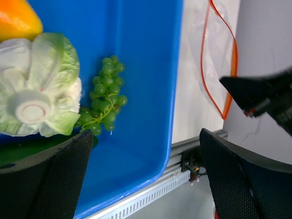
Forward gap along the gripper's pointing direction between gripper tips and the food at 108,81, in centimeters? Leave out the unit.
14
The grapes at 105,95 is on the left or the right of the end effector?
left
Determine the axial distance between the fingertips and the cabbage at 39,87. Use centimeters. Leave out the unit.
5
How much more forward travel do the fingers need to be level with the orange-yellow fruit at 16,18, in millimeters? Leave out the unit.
102
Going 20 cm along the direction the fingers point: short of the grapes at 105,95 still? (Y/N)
N.
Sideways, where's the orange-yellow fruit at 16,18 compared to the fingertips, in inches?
5 to the left
